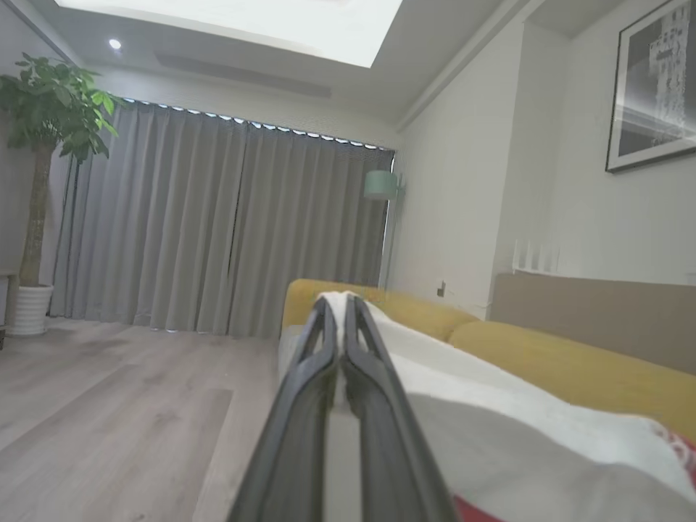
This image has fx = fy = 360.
Input: In this picture, how far from the camera is the surface at (135,235), in metres?
Output: 3.24
Input: In this picture, how far from the camera is the surface at (291,170), in metres?
Output: 3.54
Input: In this picture, how far from the camera is the surface at (270,221), in metres?
Output: 3.48
Input: In this picture, how far from the camera is the surface at (372,193), in metres?
Output: 3.14
Input: In this picture, how far from the camera is the surface at (210,334), in metres?
Output: 3.30
Input: In this picture, how far from the camera is the surface at (625,386), in metres?
Output: 0.75
Input: Say how far the surface at (291,170) is from the surface at (625,386). In metres, please.
Output: 3.24
Input: From the camera, how far is the surface at (411,214), in metres?
Output: 3.01
